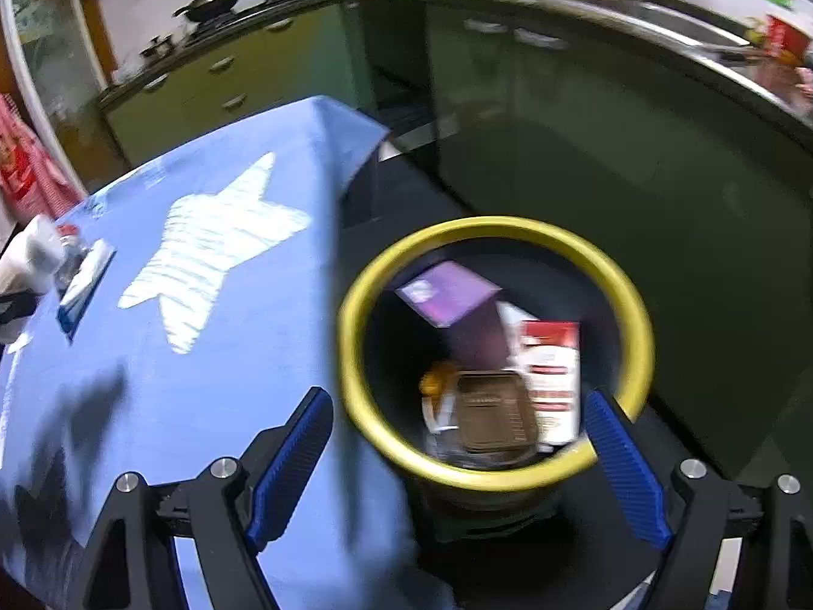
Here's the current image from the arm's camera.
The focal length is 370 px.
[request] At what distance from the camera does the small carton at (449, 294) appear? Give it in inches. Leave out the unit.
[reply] 12.1
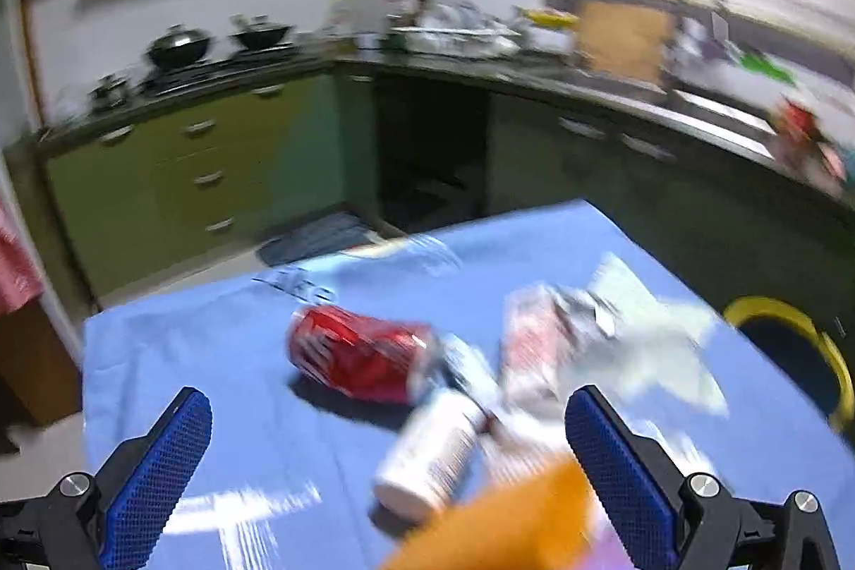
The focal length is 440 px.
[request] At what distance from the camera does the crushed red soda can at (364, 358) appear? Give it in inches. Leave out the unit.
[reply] 12.3
